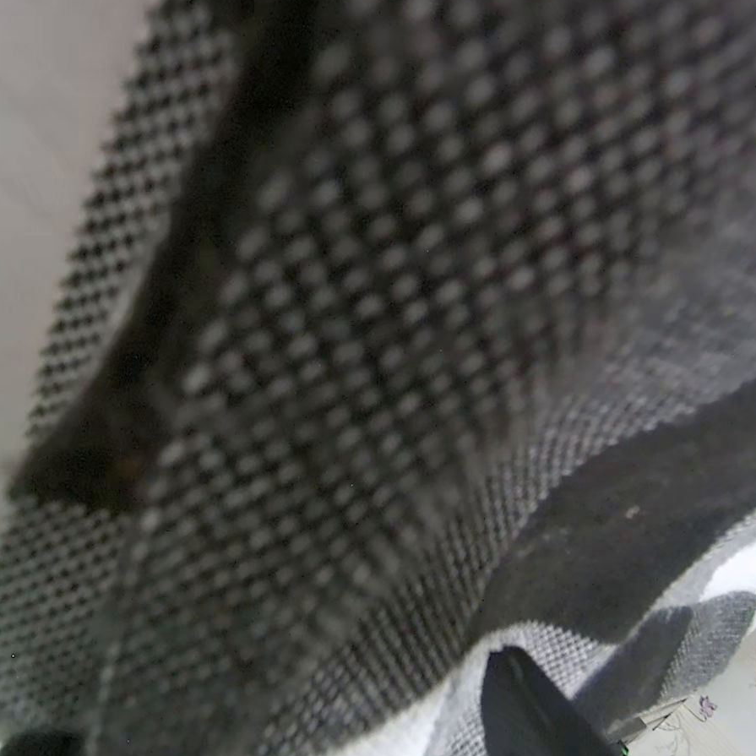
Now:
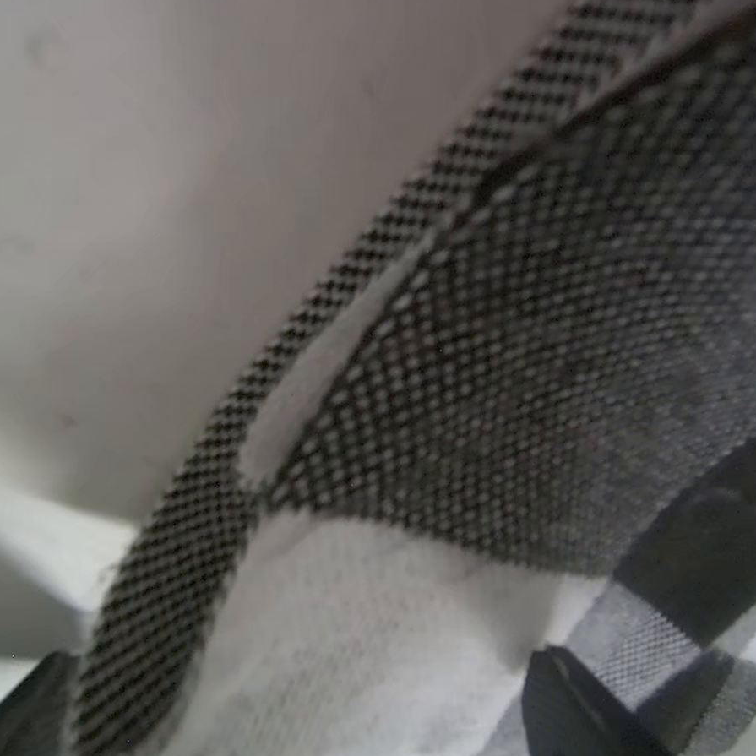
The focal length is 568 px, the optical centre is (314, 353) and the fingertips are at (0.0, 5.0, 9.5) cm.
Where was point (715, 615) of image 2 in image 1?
[624, 607]
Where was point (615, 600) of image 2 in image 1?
[491, 643]
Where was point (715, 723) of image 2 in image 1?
[693, 661]
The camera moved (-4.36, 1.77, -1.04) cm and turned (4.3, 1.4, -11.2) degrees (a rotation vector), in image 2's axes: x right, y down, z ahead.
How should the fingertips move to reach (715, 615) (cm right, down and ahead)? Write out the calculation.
Match in image 1: (624, 607)
Lens distortion: small
Without the rotation = (624, 607) rotated by (-4.3, -1.4, 11.2) degrees = (558, 713)
Parallax in x = 558 − 715 = -157 px
Pixels from centre = 558 − 314 = 244 px
Depth = (focal length × move right − pixels from centre × move ahead) / parallax = (568 × (-4.36) − 244 × (-1.04)) / (-157) = (-2476.48 − (-253.76)) / (-157) = -2222.72 / (-157) = 14.2 cm
Right of the camera ≈ 10.0 cm
Down from the camera ≈ 6.1 cm
From the fingertips = (right, down, depth) − fingertips = (10.0, 6.1, 14.2) − (0.0, 5.0, 9.5) = (10.0, 1.1, 4.7) cm
Between the fingers? no
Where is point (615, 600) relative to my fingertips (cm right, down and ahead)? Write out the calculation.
Match in image 1: (491, 643)
Lens distortion: small
Without the rotation = (491, 643) rotated by (-4.3, -1.4, 11.2) degrees = (417, 726)
Parallax in x = 417 − 615 = -198 px
Pixels from centre = 417 − 314 = 103 px
Depth = (focal length × move right − pixels from centre × move ahead) / parallax = (568 × (-4.36) − 103 × (-1.04)) / (-198) = (-2476.48 − (-107.12)) / (-198) = -2369.36 / (-198) = 12.0 cm
Right of the camera ≈ 6.4 cm
Down from the camera ≈ 4.9 cm
From the fingertips = (right, down, depth) − fingertips = (6.4, 4.9, 12.0) − (0.0, 5.0, 9.5) = (6.4, -0.1, 2.5) cm
Between the fingers? no
